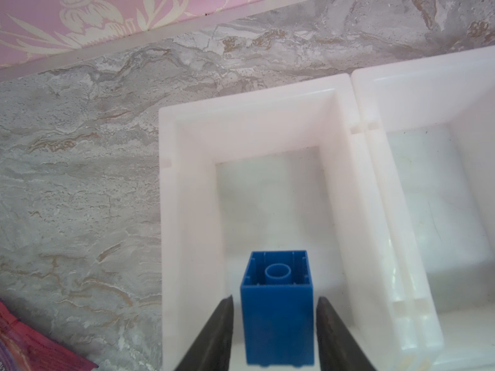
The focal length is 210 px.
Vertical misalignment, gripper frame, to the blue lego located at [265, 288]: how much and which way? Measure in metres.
up: 0.014 m
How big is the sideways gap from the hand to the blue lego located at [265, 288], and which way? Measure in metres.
left: 0.004 m
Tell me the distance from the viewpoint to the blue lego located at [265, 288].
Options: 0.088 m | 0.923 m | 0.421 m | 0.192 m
0.088 m
